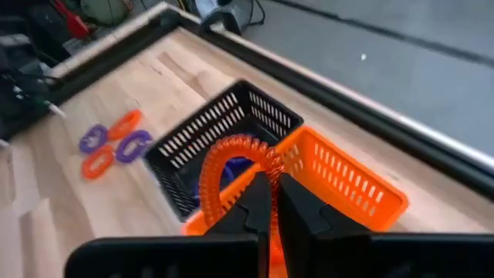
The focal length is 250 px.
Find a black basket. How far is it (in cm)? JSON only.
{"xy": [242, 111], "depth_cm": 33.4}
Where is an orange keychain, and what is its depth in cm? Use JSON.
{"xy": [91, 174], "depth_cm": 36.1}
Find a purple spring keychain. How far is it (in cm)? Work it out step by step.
Position in the image: (141, 136)
Endpoints: (118, 160), (147, 131)
Apparent size = sqrt((147 - 118)**2 + (160 - 131)**2) = 41 px
Real size ~ 5.7 cm
Distance from the camera = focal length * real size / apparent size = 250 * 5.7 / 41 = 34.8 cm
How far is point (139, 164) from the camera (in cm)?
34.9
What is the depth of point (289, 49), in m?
1.794
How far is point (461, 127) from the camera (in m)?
1.041
